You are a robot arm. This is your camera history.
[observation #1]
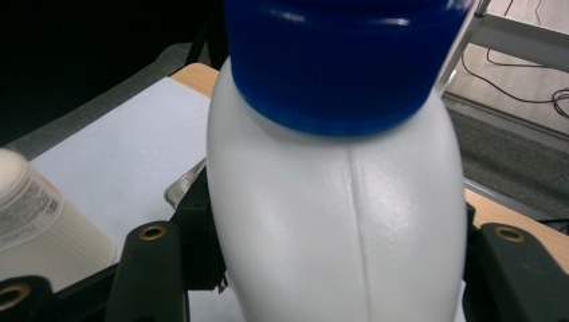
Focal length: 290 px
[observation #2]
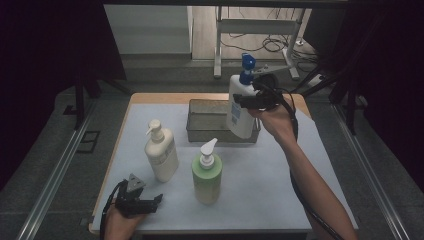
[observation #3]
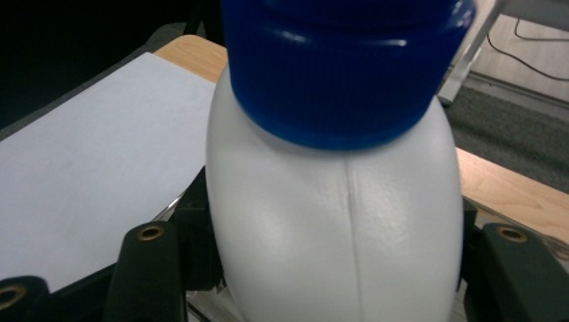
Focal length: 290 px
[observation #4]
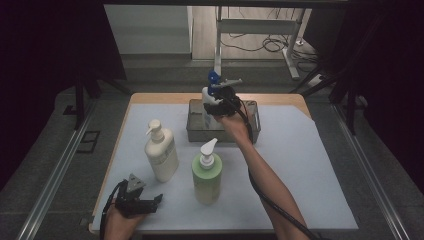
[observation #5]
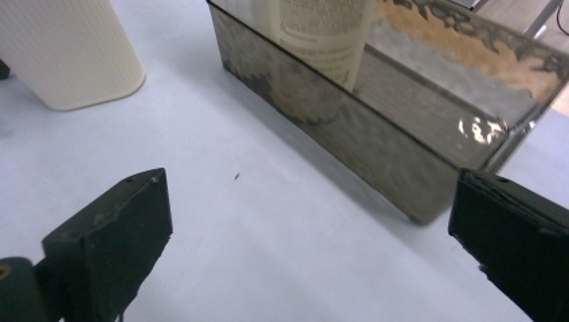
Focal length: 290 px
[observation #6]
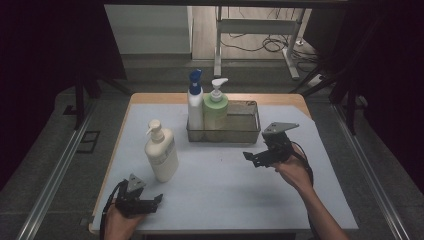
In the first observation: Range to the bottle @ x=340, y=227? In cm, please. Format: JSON {"result_cm": 6.4}
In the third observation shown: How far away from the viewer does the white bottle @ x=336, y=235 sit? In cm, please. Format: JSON {"result_cm": 6.3}
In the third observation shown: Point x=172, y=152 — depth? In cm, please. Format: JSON {"result_cm": 31.1}
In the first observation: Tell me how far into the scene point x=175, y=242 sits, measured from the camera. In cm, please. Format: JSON {"result_cm": 6.7}
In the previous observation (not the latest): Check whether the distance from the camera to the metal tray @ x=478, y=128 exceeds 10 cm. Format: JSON {"result": true}
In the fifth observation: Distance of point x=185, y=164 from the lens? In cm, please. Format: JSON {"result_cm": 25.2}
